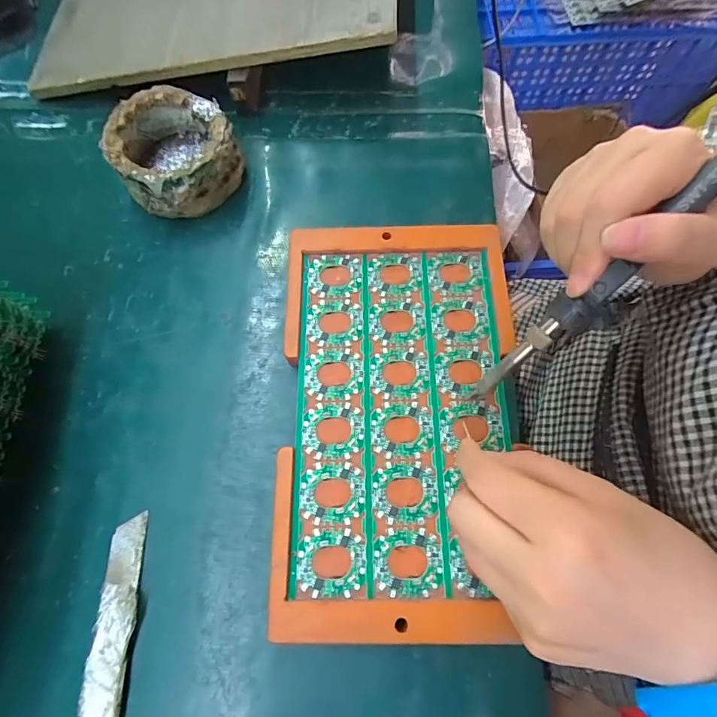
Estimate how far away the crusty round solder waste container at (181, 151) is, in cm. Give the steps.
Edge pixels: (101, 151), (241, 151)
Physical span ≈ 10.1 cm
Apparent span = 241 − 101 = 140 px
Focal length ≈ 420 px
Distance from the camera = focal length × physical span ÷ apparent span = 420 × 10.1 ÷ 140 = 30.3 cm
